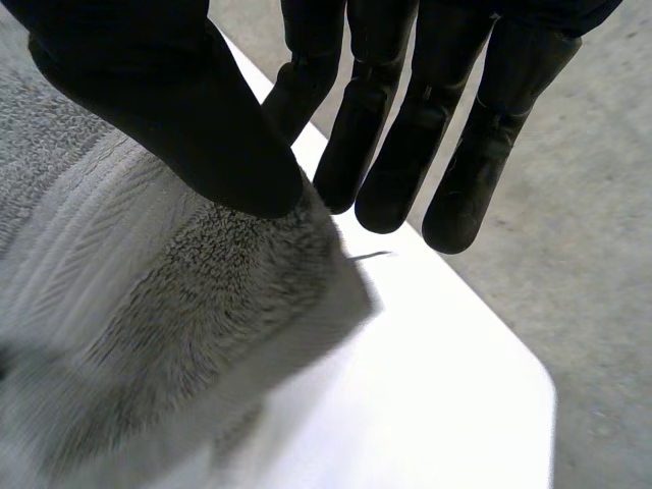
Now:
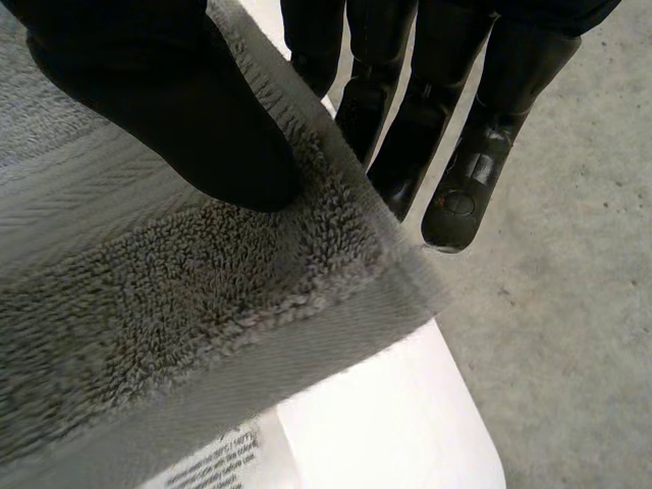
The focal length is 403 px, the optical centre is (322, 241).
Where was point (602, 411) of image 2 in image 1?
[617, 298]
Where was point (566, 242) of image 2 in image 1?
[540, 162]
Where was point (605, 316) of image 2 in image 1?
[594, 215]
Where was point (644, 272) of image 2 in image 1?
[615, 166]
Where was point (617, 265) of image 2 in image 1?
[590, 167]
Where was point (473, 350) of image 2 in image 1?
[490, 281]
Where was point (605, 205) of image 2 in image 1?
[563, 118]
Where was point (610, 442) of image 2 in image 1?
[632, 322]
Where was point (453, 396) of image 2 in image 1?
[483, 326]
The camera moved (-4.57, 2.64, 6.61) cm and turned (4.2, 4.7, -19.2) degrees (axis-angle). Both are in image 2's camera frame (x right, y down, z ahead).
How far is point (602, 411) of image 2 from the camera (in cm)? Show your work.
Same point in image 1: (617, 298)
Lens distortion: small
Without the rotation = (617, 298) rotated by (-4.2, -4.7, 19.2) degrees = (537, 410)
Shift in x = 537 - 602 = -65 px
Pixels from centre = 537 - 322 = 215 px
Depth = (focal length * move right - pixels from centre * move ahead) / shift = (403 * (-4.57) - 215 * 6.61) / (-65) = (-1841.71 - 1421.15) / (-65) = -3262.86 / (-65) = 50.2 cm
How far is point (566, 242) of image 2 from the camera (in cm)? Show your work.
Same point in image 1: (540, 162)
Lens distortion: small
Without the rotation = (540, 162) rotated by (-4.2, -4.7, 19.2) degrees = (507, 261)
Shift in x = 507 - 566 = -59 px
Pixels from centre = 507 - 322 = 185 px
Depth = (focal length * move right - pixels from centre * move ahead) / shift = (403 * (-4.57) - 185 * 6.61) / (-59) = (-1841.71 - 1222.85) / (-59) = -3064.56 / (-59) = 51.9 cm
